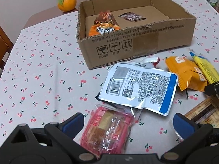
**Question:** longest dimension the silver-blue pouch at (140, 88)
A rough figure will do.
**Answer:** 4 inches.

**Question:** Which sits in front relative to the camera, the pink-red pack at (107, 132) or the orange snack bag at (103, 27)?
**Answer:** The pink-red pack.

